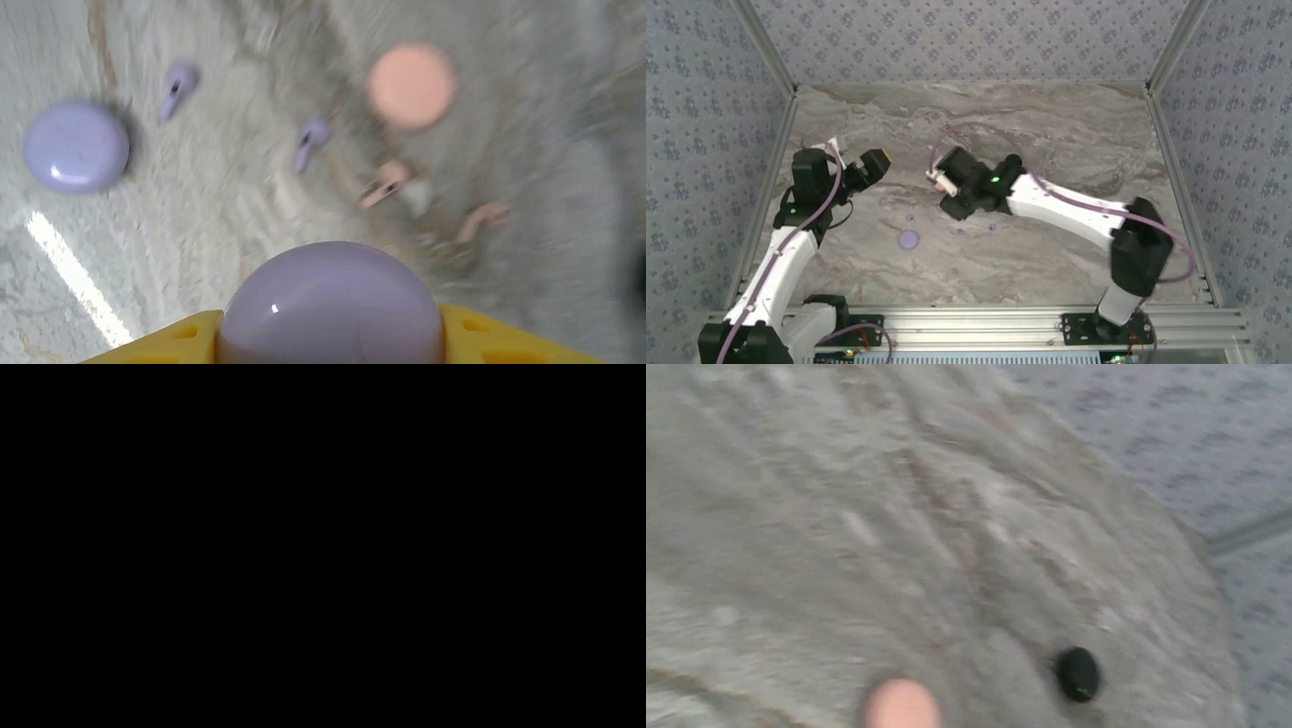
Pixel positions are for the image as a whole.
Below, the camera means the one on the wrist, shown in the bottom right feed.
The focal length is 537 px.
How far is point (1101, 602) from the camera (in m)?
0.563
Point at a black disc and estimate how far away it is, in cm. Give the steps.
Location: (1077, 674)
Opposite edges: (1067, 648), (1088, 703)
Size in pixels = sqrt((1088 - 1067)^2 + (703 - 648)^2) = 59 px
Actual size: about 4.9 cm
Depth = focal length * actual size / size in pixels = 537 * 4.9 / 59 = 44.6 cm
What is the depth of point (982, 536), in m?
0.451
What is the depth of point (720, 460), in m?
0.302
